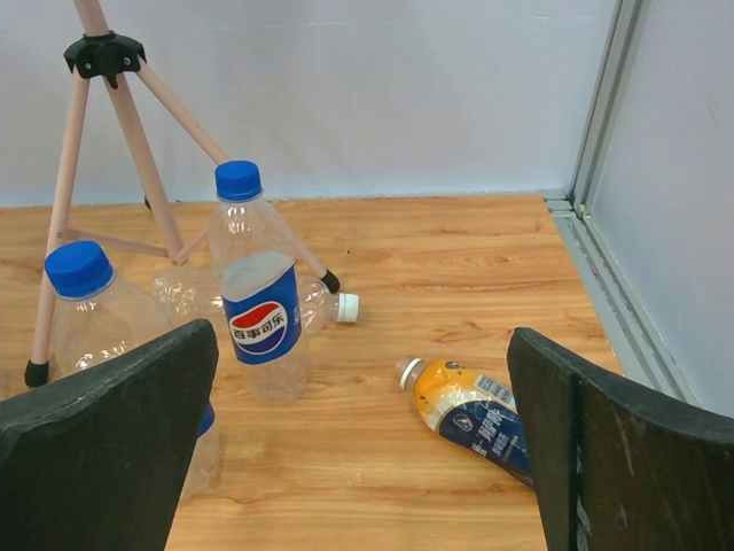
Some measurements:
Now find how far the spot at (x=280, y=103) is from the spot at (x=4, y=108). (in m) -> 0.381
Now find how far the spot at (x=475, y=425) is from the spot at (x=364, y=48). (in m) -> 0.486
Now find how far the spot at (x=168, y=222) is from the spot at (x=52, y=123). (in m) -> 0.303
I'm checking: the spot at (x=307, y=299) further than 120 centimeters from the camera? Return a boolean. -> false
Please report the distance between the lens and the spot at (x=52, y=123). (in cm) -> 69.6
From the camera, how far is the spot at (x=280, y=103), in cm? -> 67.8
